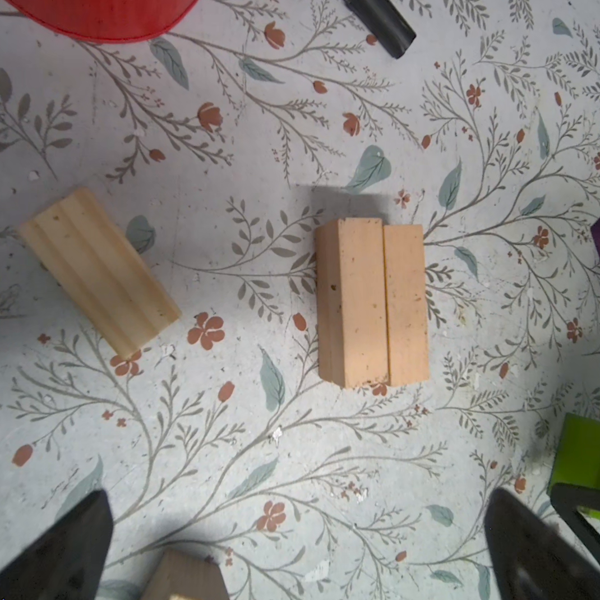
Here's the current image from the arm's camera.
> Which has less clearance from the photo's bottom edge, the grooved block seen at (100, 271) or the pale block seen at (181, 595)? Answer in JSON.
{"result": "the pale block"}
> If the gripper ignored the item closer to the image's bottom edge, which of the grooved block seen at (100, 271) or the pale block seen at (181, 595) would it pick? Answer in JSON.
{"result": "the grooved block"}
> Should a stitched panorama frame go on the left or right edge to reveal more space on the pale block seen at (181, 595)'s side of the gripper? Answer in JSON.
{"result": "left"}
